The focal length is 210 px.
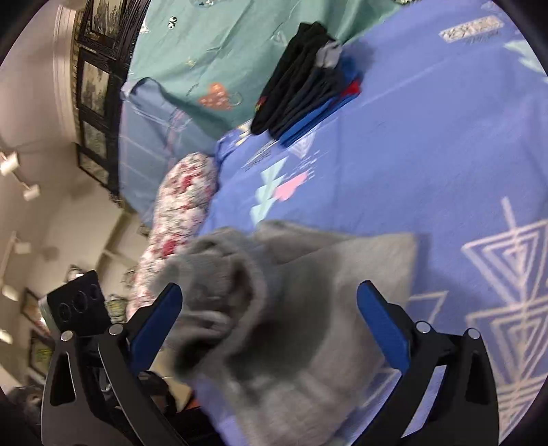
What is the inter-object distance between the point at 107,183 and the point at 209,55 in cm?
198.0

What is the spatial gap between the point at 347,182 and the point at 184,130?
0.800m

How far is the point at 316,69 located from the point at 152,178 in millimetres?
1304

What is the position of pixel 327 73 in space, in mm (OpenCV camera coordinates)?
(95, -255, 283)

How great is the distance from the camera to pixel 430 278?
12.7 centimetres

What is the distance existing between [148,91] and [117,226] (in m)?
1.953

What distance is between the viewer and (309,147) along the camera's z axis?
388mm

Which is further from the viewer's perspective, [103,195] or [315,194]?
[103,195]

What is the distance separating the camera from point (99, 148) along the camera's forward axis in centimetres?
120.5

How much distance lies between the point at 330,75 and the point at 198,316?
1.269 ft

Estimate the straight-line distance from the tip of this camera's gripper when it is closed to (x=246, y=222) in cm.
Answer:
34.9

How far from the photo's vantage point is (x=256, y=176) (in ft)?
1.740

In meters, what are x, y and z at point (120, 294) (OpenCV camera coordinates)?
(-1.756, 0.806, 1.901)

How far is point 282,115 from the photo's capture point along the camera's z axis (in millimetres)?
380

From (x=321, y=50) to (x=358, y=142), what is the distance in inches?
6.82

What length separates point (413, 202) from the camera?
16.9 centimetres

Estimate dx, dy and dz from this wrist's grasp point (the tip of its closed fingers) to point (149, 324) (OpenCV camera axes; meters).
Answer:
(-0.052, 0.005, -0.058)

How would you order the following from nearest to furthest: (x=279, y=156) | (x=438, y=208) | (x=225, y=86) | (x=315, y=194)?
(x=438, y=208) < (x=315, y=194) < (x=279, y=156) < (x=225, y=86)

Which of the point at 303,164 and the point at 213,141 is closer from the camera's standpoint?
the point at 303,164

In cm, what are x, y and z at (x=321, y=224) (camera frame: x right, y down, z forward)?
(6.5, -0.1, 26.9)

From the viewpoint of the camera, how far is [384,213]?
195 mm

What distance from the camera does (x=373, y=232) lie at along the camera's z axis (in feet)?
0.645

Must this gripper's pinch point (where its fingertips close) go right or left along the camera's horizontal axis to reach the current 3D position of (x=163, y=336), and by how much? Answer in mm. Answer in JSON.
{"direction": "left", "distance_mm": 52}

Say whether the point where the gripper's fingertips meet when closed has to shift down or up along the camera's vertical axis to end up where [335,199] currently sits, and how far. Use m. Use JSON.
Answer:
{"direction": "up", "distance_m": 0.070}

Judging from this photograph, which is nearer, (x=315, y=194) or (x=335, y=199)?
(x=335, y=199)

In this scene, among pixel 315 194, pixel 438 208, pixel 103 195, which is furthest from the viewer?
pixel 103 195

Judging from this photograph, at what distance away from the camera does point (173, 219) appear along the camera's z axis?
0.759 metres
